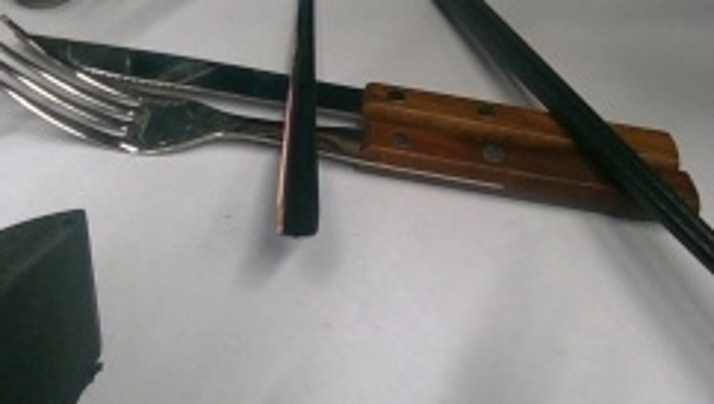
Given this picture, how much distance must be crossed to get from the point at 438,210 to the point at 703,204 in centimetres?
8.6

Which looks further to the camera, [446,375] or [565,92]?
[565,92]

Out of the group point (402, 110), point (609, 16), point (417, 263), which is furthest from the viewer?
point (609, 16)

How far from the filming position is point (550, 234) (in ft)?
0.59

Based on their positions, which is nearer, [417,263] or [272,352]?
[272,352]

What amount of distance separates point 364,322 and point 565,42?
5.87 inches

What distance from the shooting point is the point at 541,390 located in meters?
0.15

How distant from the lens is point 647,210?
0.17 m

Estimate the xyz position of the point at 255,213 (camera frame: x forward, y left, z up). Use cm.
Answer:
(16.9, 2.7, -0.3)

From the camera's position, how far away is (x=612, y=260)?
0.18 m

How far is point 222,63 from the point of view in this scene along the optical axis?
0.675 ft

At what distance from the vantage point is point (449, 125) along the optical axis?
188 millimetres

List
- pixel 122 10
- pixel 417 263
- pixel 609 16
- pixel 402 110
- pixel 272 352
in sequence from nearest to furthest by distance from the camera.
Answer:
pixel 272 352 < pixel 417 263 < pixel 402 110 < pixel 122 10 < pixel 609 16

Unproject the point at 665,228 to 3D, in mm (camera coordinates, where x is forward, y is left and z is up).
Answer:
(170, -82, -7)

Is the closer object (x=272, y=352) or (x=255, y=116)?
(x=272, y=352)

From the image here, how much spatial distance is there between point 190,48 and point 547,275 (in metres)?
0.13

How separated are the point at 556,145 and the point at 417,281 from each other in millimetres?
63

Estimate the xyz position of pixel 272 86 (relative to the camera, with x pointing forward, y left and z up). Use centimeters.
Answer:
(19.3, 2.5, 3.5)

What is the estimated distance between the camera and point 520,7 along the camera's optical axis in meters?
0.26

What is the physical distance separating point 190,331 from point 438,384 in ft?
0.19

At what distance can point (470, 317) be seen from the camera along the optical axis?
6.28 inches

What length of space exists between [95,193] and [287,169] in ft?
0.17

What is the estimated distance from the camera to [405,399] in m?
0.14
